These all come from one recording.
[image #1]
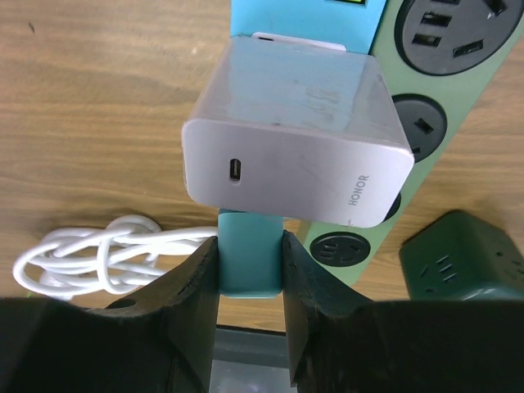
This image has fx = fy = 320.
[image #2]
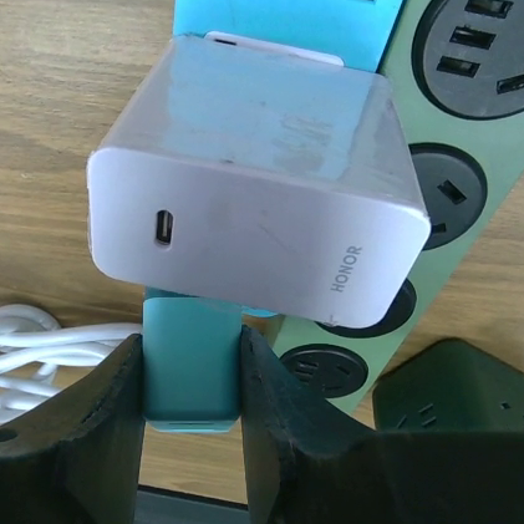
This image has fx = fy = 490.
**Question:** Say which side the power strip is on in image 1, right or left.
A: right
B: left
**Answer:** A: right

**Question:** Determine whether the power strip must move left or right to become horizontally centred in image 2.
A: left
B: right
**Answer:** A: left

